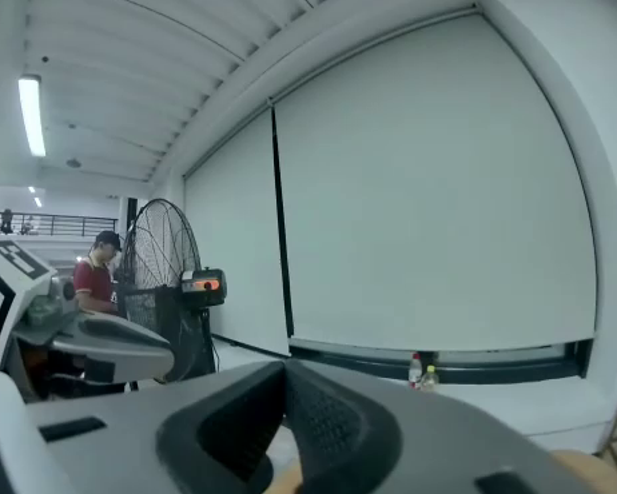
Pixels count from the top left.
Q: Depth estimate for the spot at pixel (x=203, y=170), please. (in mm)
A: 2242 mm
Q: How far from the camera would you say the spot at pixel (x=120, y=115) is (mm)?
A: 1493 mm
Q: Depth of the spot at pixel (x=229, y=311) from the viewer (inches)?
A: 69.0 in
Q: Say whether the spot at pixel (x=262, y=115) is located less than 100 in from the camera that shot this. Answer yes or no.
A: yes
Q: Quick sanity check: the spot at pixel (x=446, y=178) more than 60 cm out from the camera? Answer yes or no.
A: yes
